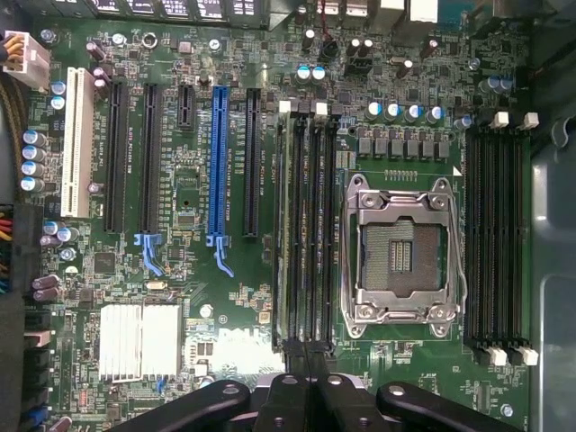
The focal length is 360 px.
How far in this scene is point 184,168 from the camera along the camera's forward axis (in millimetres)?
220

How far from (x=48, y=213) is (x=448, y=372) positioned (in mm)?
270

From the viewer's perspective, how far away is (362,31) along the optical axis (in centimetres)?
23.0

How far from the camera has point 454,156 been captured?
0.768 feet

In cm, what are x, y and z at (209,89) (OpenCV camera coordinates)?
(-4.9, -8.3, 22.3)

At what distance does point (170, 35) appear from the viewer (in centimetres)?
22.2

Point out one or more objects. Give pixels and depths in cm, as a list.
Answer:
- ram (285,225): 22.2 cm
- CPU socket (400,252): 22.7 cm

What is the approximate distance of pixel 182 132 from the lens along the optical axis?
221 millimetres

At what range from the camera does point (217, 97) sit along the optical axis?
21.4 centimetres

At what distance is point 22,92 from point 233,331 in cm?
19.1

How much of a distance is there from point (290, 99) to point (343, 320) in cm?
14.5

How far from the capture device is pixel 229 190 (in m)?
0.222

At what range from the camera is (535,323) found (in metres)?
0.231

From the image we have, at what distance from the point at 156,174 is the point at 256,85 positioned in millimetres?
84

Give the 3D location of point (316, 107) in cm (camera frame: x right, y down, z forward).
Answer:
(1.8, -7.0, 22.0)
